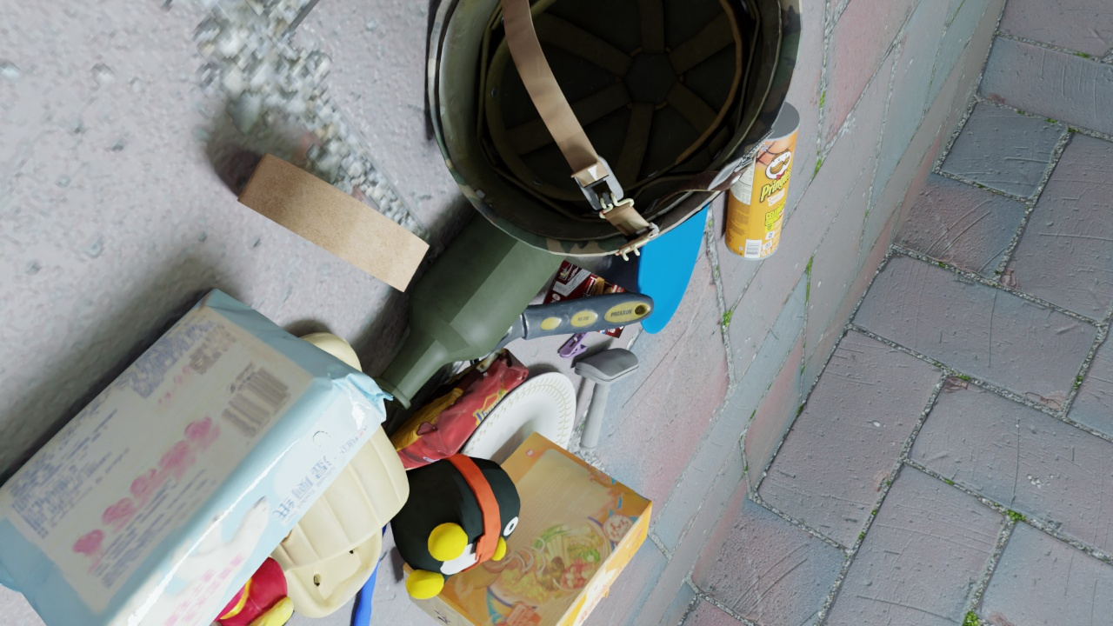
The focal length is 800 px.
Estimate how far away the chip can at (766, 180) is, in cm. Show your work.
Opposite edges: (784, 102), (757, 259)
Physical size across the line of sight ≈ 20.5 cm
Size in pixels = sqrt((784 - 757)^2 + (259 - 102)^2) = 159 px
Depth = focal length * physical size / size in pixels = 800 * 20.5 / 159 = 103.1 cm
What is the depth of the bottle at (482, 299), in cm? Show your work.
Opposite edges: (519, 241), (394, 400)
Physical size across the line of sight ≈ 14.5 cm
Size in pixels = sqrt((519 - 394)^2 + (400 - 241)^2) = 202 px
Depth = focal length * physical size / size in pixels = 800 * 14.5 / 202 = 57.4 cm
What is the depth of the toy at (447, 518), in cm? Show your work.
Opposite edges: (437, 461), (437, 595)
Physical size across the line of sight ≈ 11.1 cm
Size in pixels = 595 - 461 = 134 px
Depth = focal length * physical size / size in pixels = 800 * 11.1 / 134 = 66.3 cm
